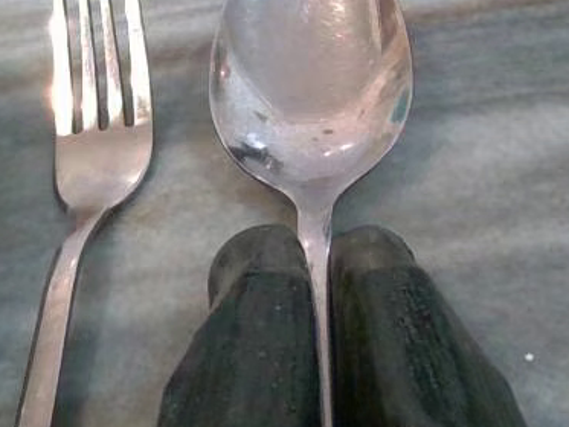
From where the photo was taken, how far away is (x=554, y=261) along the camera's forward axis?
0.106 metres

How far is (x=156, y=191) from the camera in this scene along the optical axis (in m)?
0.129

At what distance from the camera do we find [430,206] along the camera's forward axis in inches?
4.61

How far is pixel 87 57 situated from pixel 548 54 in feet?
0.372

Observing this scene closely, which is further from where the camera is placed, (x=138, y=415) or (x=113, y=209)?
(x=113, y=209)

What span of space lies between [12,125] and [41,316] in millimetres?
63

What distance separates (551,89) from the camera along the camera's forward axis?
0.437 feet

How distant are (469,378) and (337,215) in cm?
5.7

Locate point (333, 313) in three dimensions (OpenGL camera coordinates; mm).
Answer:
(7, -15, -91)

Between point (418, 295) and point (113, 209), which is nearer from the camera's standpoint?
point (418, 295)

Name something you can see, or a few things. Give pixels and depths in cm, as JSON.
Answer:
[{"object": "spoon", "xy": [313, 46], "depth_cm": 12.9}, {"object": "fork", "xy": [83, 168], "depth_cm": 13.3}]

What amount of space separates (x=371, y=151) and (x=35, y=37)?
0.112 meters

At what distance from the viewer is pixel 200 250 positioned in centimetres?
11.7

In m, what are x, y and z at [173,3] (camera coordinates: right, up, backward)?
(-0.032, 0.061, -0.179)

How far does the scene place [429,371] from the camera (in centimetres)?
6.9

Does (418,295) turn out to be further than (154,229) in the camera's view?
No

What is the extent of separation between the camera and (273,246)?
97mm

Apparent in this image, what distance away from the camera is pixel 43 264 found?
0.120 m
